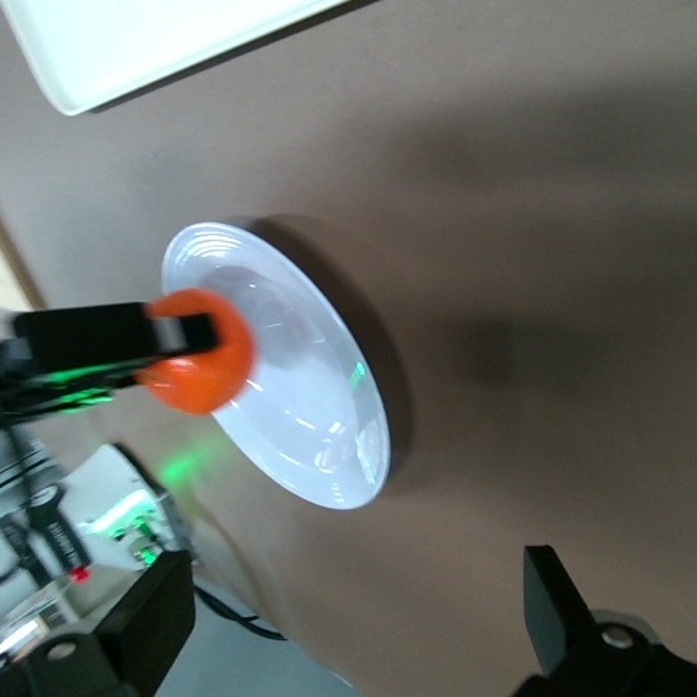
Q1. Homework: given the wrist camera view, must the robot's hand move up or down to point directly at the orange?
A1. up

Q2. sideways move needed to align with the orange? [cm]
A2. left by 10.1 cm

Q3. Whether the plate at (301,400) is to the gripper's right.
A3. no

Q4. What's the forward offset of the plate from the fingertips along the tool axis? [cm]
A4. 24.8 cm

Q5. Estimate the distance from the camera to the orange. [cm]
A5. 32.6 cm

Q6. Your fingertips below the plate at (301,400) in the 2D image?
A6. yes

